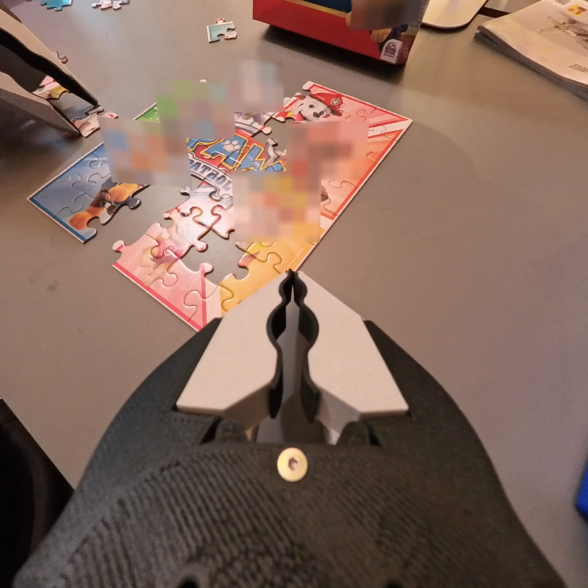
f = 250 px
[INFO] the surface at (141, 510) camera depth: 44 mm.
[INFO] sensor-to-surface at (83, 9) distance: 340 mm.
[INFO] the surface at (21, 276) camera distance: 184 mm.
[INFO] camera proximity the surface at (553, 519) vs the surface at (394, 182): The surface at (553, 519).
[INFO] the surface at (209, 259) z distance from camera: 184 mm.
[INFO] lens-to-surface at (198, 378) distance: 72 mm.
